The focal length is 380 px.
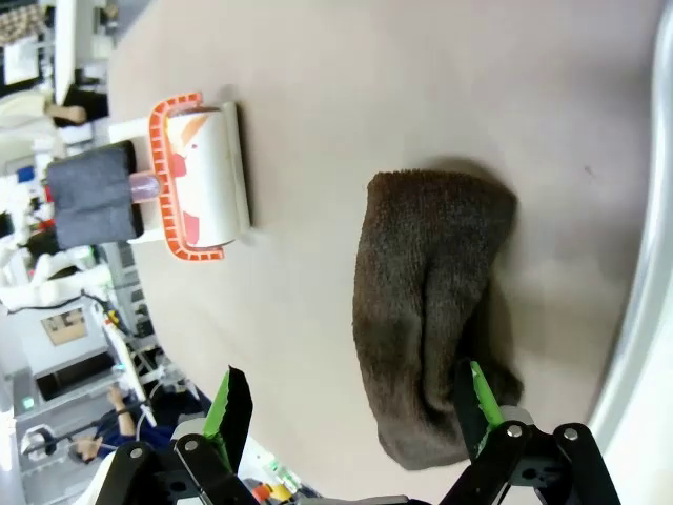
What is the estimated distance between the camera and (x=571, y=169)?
0.136 m

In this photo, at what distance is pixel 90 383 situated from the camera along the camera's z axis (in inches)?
173.68

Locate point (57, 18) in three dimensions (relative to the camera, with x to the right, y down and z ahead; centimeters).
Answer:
(-113.4, -98.1, 101.7)

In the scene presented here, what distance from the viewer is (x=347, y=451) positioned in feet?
1.080

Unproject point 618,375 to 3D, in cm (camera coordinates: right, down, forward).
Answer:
(11.1, 4.5, 11.7)

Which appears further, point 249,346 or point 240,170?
point 249,346

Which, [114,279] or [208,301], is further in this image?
[114,279]

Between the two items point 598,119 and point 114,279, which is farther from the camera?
point 114,279

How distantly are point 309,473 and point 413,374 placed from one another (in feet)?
1.088

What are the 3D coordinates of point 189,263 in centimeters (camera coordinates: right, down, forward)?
(-18.6, 0.4, 46.4)

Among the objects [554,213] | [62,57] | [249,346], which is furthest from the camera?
[62,57]

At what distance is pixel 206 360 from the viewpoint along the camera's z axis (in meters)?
0.533

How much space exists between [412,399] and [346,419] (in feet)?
0.571

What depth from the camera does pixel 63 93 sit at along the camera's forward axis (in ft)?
3.795

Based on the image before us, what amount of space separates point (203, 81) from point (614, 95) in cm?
33.1

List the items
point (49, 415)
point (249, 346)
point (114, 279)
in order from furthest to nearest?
point (49, 415) → point (114, 279) → point (249, 346)

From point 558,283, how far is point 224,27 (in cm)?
31.0

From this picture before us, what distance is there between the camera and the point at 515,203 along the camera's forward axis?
160 millimetres

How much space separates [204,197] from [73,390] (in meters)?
5.681

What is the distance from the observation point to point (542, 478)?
0.265 feet

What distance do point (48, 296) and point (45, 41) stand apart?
3.237m

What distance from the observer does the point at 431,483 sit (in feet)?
0.846

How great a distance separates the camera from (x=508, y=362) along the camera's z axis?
0.186 metres
